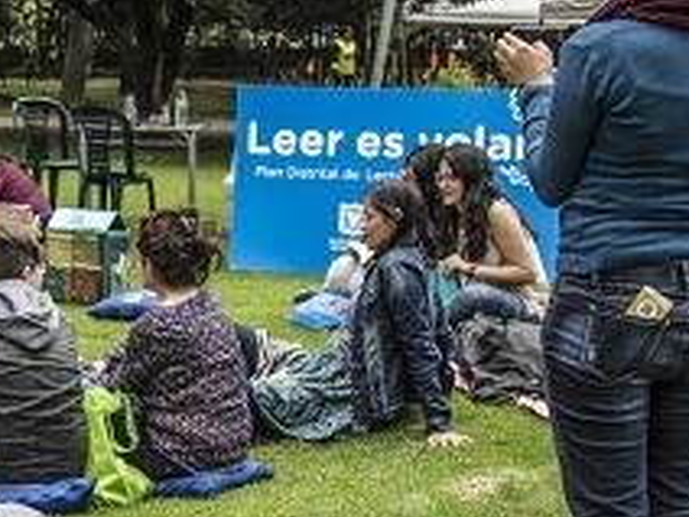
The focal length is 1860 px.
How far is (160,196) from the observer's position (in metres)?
16.2

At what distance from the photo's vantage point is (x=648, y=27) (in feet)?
12.3

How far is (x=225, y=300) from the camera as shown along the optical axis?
10.5 metres

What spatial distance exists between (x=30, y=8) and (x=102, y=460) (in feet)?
103

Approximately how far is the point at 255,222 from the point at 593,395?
7.87 m

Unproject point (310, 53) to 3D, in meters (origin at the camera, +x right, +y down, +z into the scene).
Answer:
(-0.59, -3.45, 31.76)

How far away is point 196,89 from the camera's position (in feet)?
114

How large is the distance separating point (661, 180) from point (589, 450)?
56cm

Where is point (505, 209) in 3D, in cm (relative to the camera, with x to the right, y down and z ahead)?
(68, -21, 826)

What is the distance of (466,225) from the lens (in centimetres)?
835

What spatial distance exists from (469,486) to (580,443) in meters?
2.74

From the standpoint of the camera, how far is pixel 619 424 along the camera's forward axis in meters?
3.86

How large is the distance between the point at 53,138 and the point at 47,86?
22.1 metres

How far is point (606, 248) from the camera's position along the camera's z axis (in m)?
3.82

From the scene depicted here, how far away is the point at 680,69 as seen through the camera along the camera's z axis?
3.78 m

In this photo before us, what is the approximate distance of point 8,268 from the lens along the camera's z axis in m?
6.08

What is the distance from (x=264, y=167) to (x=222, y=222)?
251 centimetres

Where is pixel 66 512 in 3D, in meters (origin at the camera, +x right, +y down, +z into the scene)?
(-0.91, 0.83, 6.04)
